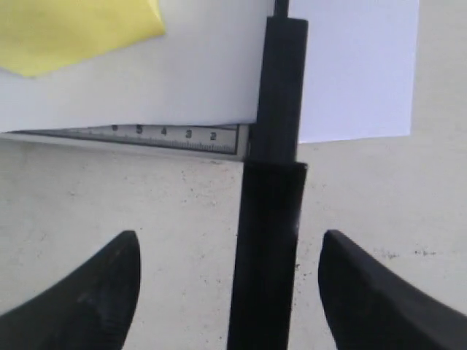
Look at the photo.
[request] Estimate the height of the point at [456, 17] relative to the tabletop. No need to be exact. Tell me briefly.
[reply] It's 0 centimetres up.
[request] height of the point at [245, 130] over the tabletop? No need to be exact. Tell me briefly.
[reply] It's 4 centimetres up.
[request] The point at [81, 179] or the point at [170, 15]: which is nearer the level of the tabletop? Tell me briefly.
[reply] The point at [81, 179] is lower.
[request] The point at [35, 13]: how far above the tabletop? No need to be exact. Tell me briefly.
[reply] It's 8 centimetres up.
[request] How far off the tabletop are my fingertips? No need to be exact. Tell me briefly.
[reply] I'd estimate 6 centimetres.
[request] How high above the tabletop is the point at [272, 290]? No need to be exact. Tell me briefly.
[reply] Its height is 7 centimetres.
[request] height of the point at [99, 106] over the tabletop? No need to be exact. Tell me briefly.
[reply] Its height is 4 centimetres.
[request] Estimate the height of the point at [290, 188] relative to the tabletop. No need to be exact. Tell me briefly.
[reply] It's 7 centimetres up.
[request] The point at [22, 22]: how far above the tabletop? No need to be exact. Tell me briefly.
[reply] Its height is 8 centimetres.
